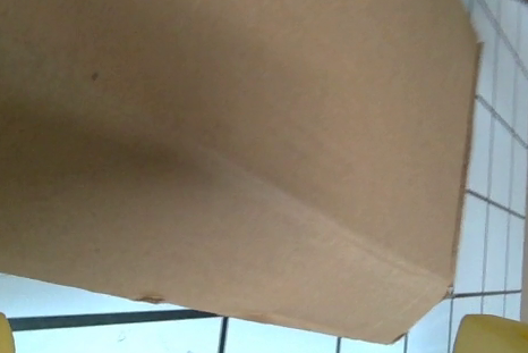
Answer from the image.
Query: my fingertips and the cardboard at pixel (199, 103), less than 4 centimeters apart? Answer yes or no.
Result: no
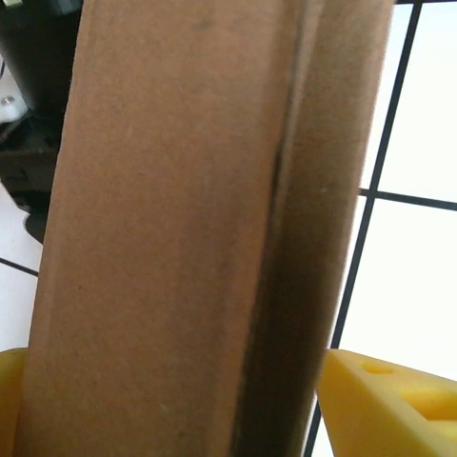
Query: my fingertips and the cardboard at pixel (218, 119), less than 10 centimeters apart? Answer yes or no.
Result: yes
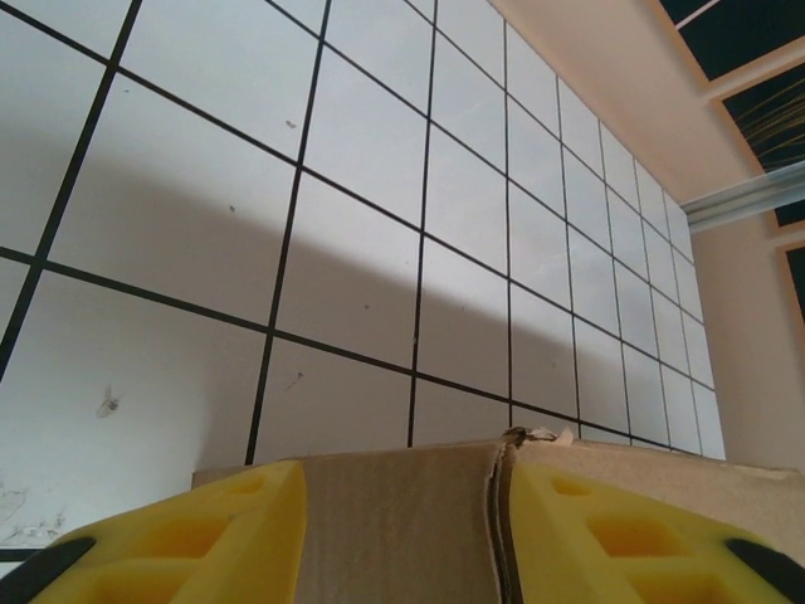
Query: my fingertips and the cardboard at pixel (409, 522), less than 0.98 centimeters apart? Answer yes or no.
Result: no
